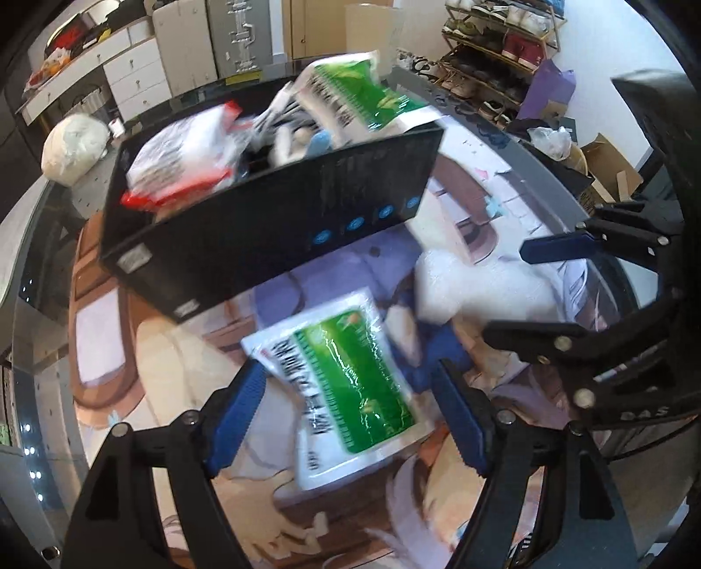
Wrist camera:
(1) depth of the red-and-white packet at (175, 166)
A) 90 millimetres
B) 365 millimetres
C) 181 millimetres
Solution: A
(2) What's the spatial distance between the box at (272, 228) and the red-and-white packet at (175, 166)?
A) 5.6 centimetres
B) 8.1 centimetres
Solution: A
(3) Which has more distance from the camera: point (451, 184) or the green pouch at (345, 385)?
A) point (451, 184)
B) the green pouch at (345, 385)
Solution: A
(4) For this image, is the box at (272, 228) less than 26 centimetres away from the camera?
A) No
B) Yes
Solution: B
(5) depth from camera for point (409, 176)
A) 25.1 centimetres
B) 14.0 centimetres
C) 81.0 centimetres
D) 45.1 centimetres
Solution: B
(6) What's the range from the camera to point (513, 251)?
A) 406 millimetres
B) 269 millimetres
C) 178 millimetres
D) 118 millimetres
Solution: C
